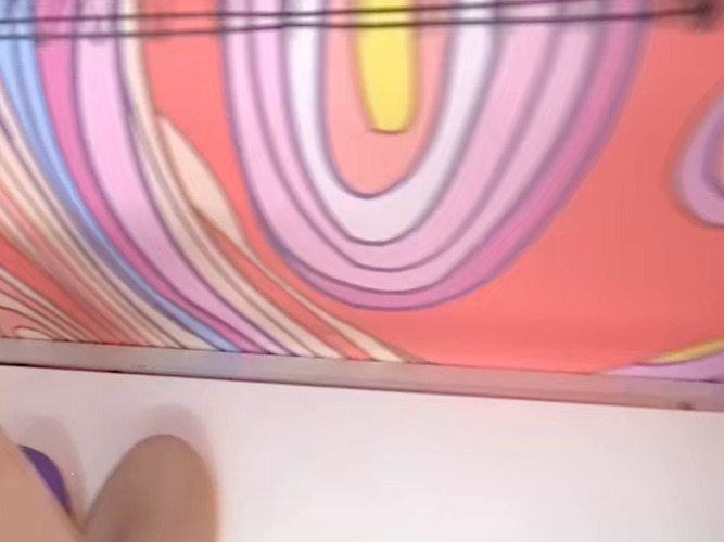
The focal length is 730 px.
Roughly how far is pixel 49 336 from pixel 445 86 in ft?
1.147

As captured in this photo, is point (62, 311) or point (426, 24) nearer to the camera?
point (426, 24)

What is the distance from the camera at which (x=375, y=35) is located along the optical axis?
38.7 centimetres

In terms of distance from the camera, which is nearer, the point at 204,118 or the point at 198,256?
the point at 204,118

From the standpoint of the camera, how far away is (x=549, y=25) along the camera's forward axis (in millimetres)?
388

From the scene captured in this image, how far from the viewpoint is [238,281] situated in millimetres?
511

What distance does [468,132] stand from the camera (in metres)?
0.428

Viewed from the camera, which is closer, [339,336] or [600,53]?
[600,53]

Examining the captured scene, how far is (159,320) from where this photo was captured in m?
0.543

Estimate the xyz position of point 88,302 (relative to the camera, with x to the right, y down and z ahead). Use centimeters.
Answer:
(-20.7, 2.0, 53.1)

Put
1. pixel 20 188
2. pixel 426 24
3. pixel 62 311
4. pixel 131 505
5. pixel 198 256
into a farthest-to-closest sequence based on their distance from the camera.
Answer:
pixel 62 311
pixel 198 256
pixel 20 188
pixel 131 505
pixel 426 24

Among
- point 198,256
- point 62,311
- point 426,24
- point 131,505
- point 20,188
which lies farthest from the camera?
point 62,311

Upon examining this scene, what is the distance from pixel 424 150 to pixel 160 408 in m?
0.240

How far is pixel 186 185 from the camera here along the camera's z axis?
0.453m

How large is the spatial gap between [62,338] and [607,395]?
15.57 inches

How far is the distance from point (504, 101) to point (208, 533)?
0.900 ft

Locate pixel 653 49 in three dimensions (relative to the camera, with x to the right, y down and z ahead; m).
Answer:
(0.119, -0.086, 0.398)

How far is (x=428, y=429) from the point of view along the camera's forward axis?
51.2cm

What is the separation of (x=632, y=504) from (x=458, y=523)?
0.100m

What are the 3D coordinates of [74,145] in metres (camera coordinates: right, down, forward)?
(-0.173, -0.072, 0.429)

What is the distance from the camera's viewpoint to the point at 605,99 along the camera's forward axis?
41.5cm

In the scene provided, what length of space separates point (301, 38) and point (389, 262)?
0.516ft

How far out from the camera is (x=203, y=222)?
47.4 cm
